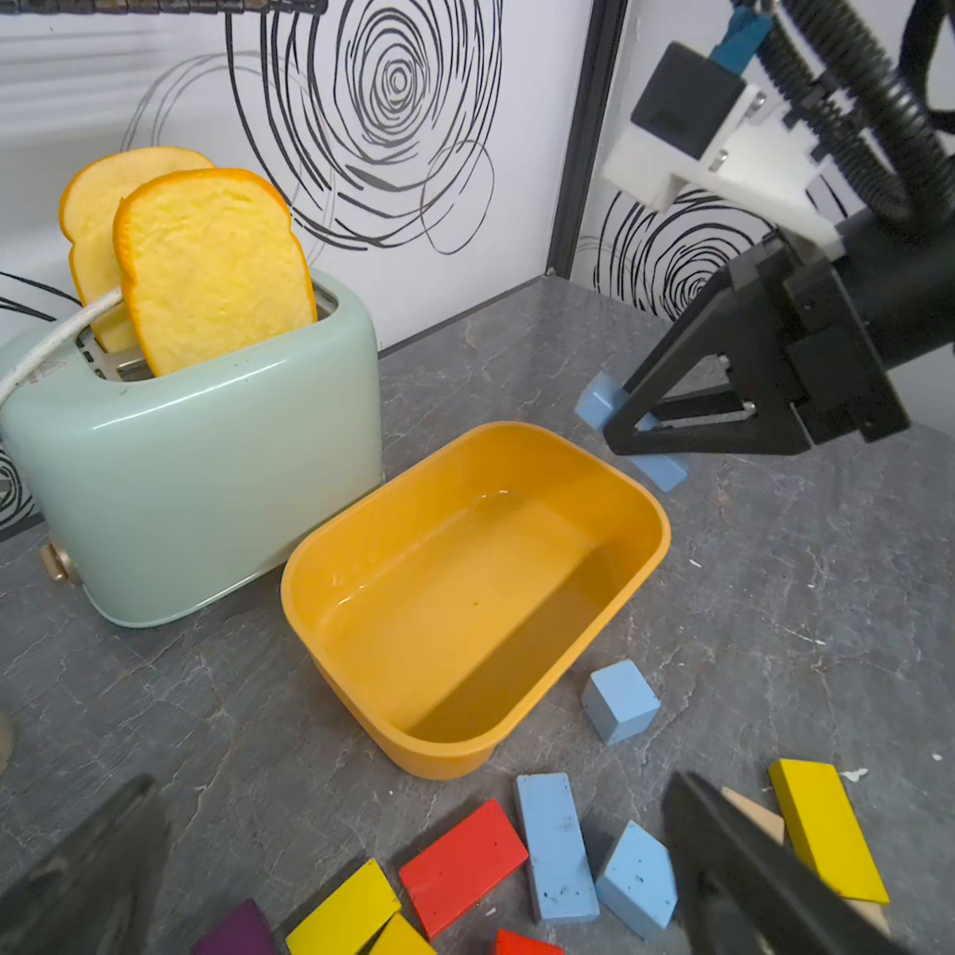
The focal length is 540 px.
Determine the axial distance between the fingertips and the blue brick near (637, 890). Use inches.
About 3.0in, forward only.
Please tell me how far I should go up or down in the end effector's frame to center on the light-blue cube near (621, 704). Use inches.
The gripper should go 6.2in down.
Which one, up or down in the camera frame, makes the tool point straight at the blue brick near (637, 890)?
That's a move down.
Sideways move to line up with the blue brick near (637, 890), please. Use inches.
Probably 4.1in right.
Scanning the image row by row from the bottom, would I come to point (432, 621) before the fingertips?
No.
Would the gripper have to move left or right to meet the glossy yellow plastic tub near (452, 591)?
Looks like right.
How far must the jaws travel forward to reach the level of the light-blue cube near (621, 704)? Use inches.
Close to 6.2in.
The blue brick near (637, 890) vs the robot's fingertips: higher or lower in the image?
The blue brick near (637, 890) is lower in the image.
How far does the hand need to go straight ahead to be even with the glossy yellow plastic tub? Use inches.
Approx. 9.9in.
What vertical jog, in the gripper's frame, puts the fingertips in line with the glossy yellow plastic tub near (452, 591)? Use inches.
You'd move 6.1in down.
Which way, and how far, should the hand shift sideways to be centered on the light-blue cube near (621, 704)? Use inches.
It comes to 4.7in right.
